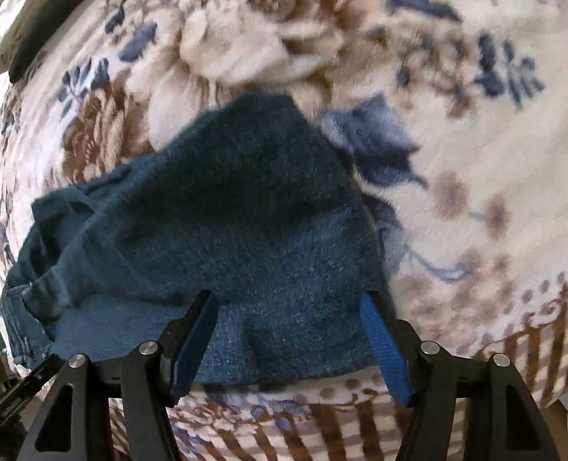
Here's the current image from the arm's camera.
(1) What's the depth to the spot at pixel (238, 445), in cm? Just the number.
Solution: 18.0
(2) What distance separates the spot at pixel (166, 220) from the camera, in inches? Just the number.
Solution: 5.5
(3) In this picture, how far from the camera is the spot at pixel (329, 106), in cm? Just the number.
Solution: 14.0
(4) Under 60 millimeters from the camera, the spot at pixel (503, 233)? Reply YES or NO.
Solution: NO
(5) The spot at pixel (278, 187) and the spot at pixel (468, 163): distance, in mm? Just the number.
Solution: 113
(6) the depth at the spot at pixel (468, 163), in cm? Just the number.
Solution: 12.4
